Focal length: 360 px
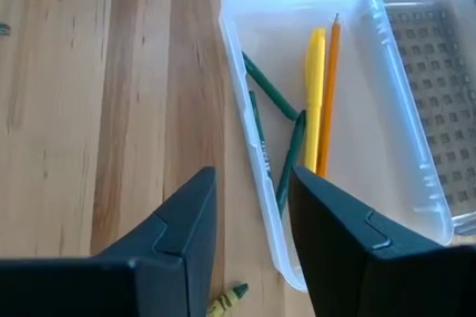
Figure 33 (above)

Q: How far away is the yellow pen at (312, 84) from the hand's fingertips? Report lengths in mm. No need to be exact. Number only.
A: 190
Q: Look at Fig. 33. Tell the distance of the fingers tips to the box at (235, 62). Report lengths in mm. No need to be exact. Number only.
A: 156
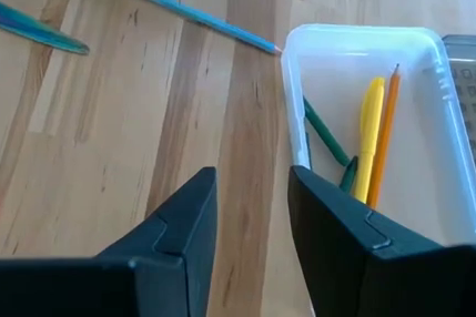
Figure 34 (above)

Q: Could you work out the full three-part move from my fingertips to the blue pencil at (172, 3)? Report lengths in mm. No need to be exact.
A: left by 47; up by 41; forward by 206
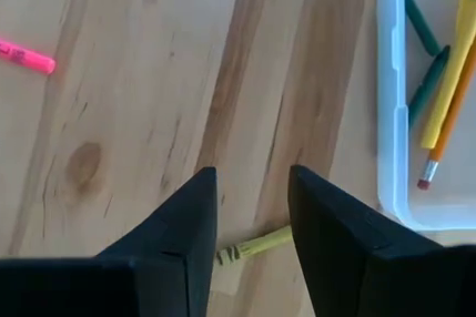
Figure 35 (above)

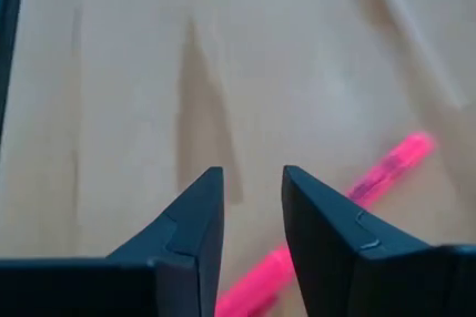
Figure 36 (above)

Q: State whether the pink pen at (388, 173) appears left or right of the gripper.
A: right
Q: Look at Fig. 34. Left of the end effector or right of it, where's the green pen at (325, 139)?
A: right
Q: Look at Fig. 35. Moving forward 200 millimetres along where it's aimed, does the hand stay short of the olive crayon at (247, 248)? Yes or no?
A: no
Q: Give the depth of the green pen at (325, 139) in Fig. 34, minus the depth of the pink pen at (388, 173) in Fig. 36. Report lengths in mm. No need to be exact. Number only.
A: 136
